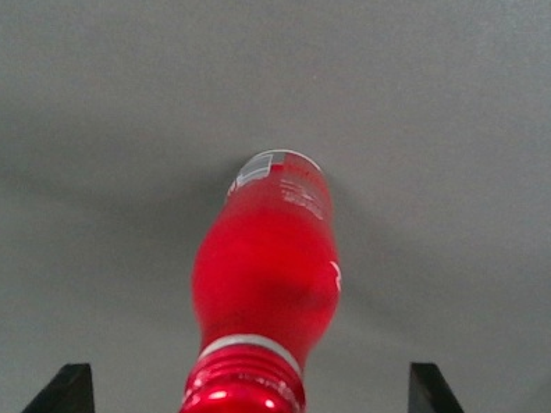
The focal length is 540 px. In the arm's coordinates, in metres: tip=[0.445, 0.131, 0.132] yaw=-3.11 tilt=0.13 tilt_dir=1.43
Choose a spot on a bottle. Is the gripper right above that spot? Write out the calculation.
Bottle: at (265, 273)
Going straight down, the gripper lands at: (245, 373)
Gap right in the picture ≈ 0.006 m
Gap up in the picture ≈ 0.024 m
Picture right, in the arm's axes = (cos(yaw), sin(yaw)) = (cos(-3.11), sin(-3.11)) = (-1.000, -0.032)
Picture up, in the arm's axes = (-sin(yaw), cos(yaw)) = (0.032, -1.000)
Move = gap right · picture right + gap up · picture up = 0.006 · (-1.000, -0.032) + 0.024 · (0.032, -1.000) = (-0.005, -0.024) m
New position = tip + move = (0.445, 0.131) + (-0.005, -0.024) = (0.440, 0.107) m
Distance to move = √((-0.005)² + (-0.024)²) = 0.025 m
Lined up (within 0.02 m)? 0.025 ≥ 0.02, so no
